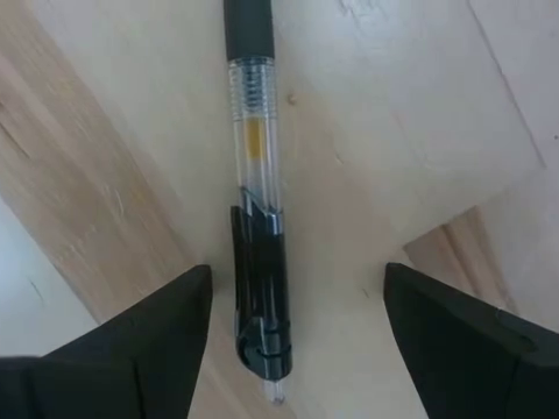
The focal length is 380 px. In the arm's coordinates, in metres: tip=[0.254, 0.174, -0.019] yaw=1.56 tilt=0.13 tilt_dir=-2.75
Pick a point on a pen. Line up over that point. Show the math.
Pen: at (261, 321)
Going straight down, the gripper lands at: (297, 275)
Offset right in the image ≈ -0.010 m
Offset up in the image ≈ -0.009 m
Image right, in the arm's axes = (cos(yaw), sin(yaw)) = (cos(1.56), sin(1.56)) = (0.011, 1.000)
Image up, in the arm's axes = (-sin(yaw), cos(yaw)) = (-1.000, 0.011)
Move = offset right × image right + offset up × image up = -0.010 × (0.011, 1.000) + (-0.009) × (-1.000, 0.011) = (0.009, -0.010) m
New position = tip + move = (0.254, 0.174) + (0.009, -0.010) = (0.263, 0.164) m
Length of the move = √(0.009² + (-0.010)²) = 0.013 m
Lined up already (within 0.02 m)? 0.013 < 0.02, so yes
